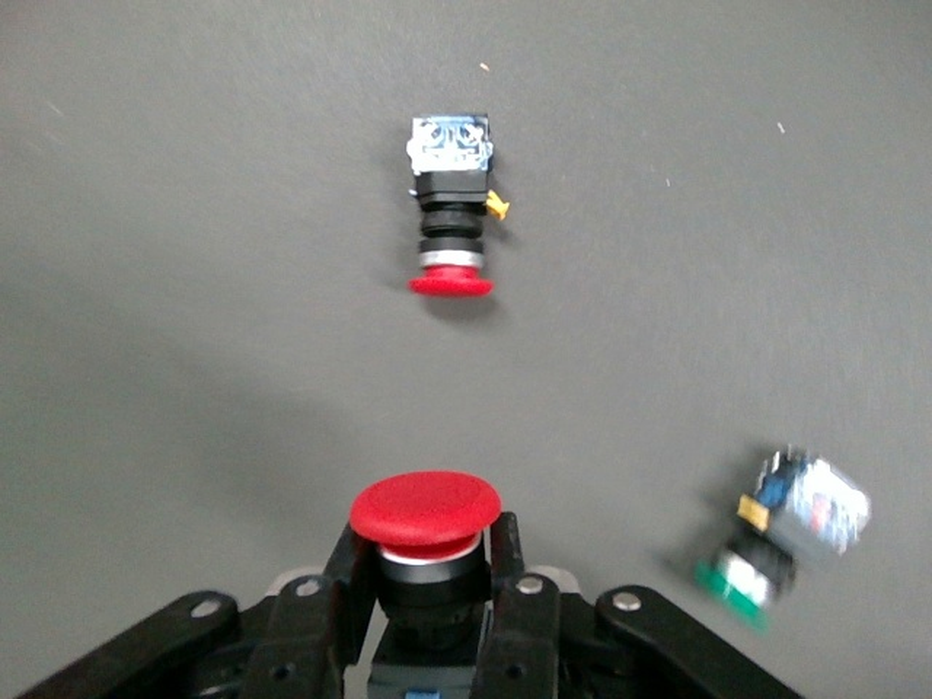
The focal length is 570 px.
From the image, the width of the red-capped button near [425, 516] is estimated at 3.9 centimeters.
